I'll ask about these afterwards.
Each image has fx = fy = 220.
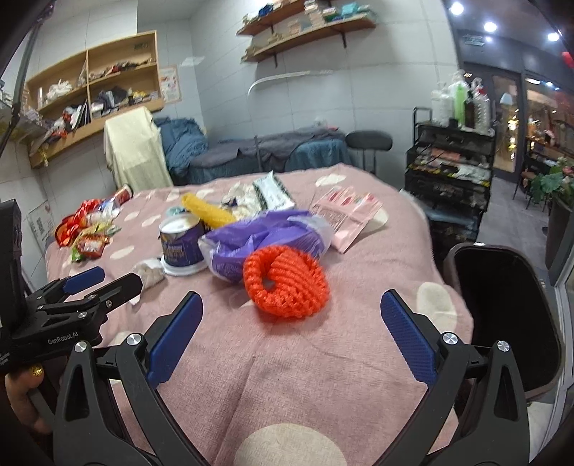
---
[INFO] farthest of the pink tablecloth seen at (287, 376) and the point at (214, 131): The point at (214, 131).
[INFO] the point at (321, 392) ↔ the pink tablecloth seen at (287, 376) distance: 0.026 m.
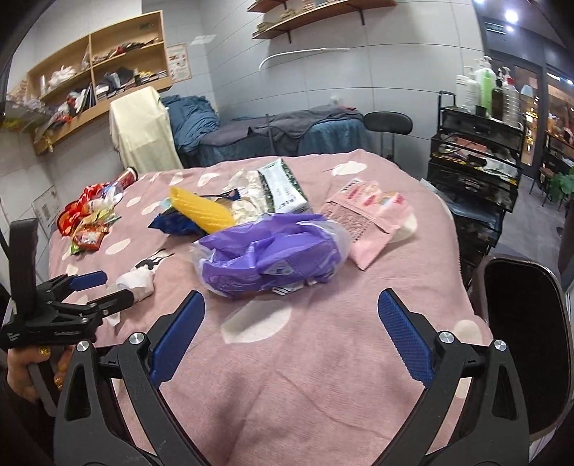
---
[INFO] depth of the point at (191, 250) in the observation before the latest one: 0.279 m.
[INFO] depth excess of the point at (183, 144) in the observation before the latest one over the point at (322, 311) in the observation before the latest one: 1.700 m.
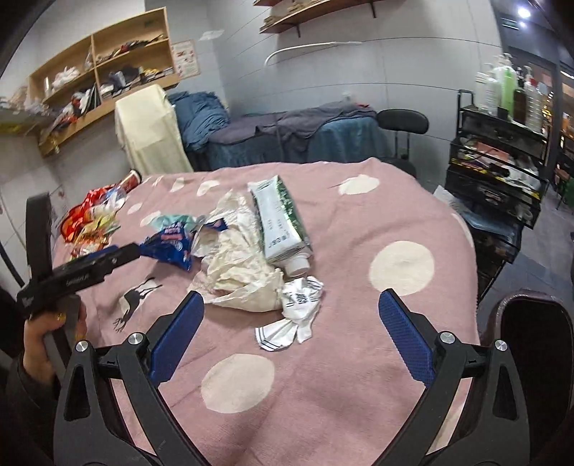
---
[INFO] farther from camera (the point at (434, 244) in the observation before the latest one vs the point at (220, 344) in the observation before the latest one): The point at (434, 244) in the observation before the latest one.
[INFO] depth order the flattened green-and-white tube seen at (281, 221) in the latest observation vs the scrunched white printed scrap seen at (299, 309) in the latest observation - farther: The flattened green-and-white tube.
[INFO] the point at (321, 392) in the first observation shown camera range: 0.116 m.
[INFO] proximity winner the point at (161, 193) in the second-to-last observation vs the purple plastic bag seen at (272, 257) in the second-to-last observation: The purple plastic bag seen at (272, 257) in the second-to-last observation.
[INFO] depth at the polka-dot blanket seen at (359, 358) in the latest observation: 0.143 m.
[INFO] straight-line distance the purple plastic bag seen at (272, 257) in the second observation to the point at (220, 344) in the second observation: 0.087 m.
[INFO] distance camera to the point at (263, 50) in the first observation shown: 1.304 m.
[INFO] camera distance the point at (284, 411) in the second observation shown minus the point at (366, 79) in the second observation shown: -1.007 m.
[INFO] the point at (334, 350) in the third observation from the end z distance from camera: 0.146 m.
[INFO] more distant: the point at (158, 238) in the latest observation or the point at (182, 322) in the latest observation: The point at (158, 238) in the latest observation.
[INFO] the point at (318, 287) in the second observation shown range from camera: 0.206 m.
